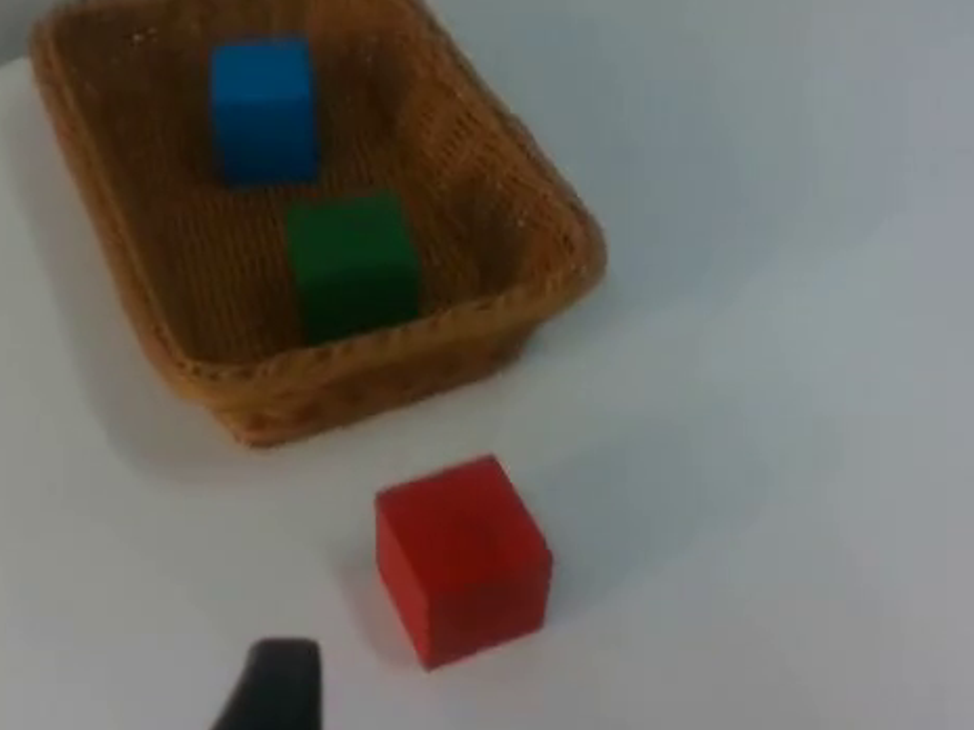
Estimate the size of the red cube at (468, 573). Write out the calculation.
True span ~ 6.6 cm
Opposite edges: (431, 475), (496, 644)
Apparent span = sqrt((496 - 431)**2 + (644 - 475)**2) = 181 px
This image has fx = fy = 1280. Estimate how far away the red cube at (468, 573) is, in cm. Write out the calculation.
Distance from the camera = focal length * true span / apparent span = 1280 * 6.6 / 181 = 46.7 cm
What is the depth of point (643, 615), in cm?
48.7
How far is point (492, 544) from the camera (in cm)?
45.3
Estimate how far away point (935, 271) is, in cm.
60.6
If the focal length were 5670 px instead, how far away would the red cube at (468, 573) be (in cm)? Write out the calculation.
Distance from the camera = focal length * true span / apparent span = 5670 * 6.6 / 181 = 206.8 cm
